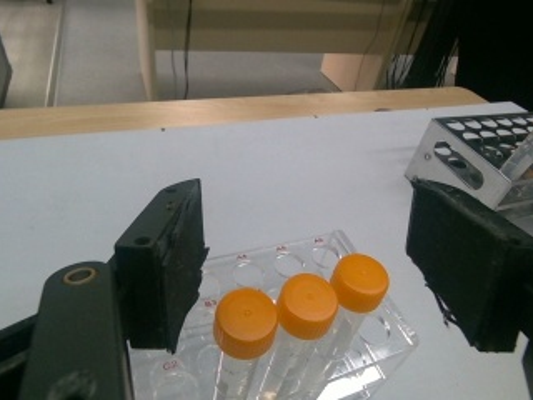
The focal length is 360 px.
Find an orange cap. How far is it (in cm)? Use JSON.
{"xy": [247, 312], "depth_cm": 11.7}
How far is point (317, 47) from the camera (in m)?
1.625
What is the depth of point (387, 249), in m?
0.318
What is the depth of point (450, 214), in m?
0.087
